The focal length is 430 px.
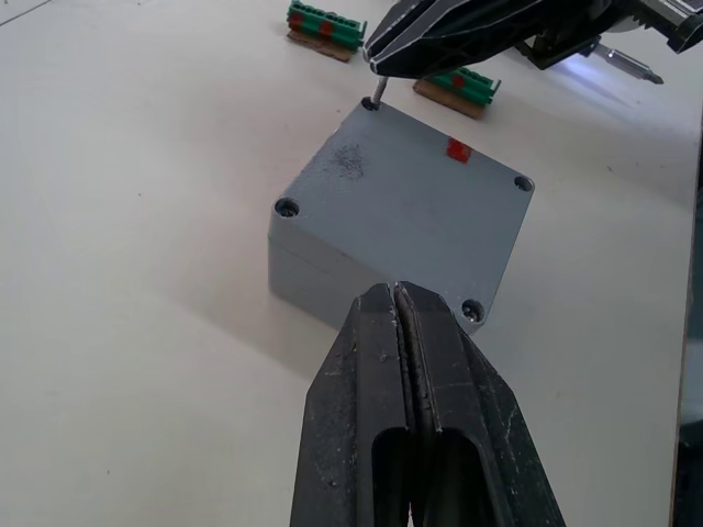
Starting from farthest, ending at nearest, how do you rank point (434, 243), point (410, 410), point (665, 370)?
point (665, 370) > point (434, 243) > point (410, 410)

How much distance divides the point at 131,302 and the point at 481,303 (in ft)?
0.434

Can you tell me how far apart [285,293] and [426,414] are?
0.114 meters

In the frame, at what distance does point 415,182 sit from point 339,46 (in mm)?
156

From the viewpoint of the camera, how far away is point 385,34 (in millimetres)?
151

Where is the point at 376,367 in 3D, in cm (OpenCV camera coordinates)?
(0.4, 1.6, 6.5)

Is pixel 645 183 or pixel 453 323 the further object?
pixel 645 183

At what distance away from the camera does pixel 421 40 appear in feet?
0.466

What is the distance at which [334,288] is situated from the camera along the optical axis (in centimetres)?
15.0

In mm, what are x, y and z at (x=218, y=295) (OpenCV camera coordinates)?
(-54, 14, 175)

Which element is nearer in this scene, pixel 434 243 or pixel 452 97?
pixel 434 243

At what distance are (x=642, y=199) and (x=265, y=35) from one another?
248mm

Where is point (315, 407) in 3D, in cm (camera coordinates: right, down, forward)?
(-0.5, 2.1, 6.2)

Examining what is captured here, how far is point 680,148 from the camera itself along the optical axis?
0.957ft

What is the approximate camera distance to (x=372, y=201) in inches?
5.66

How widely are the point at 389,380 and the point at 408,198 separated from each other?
3.71 inches

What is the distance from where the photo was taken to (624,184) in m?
0.261

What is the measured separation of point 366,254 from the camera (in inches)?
5.28

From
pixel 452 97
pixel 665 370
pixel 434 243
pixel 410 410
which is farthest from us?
pixel 452 97

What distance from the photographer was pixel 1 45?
0.222 meters

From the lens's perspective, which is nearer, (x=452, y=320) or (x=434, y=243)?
(x=452, y=320)

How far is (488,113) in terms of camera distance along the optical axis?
26.8cm

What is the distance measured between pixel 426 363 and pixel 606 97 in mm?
320
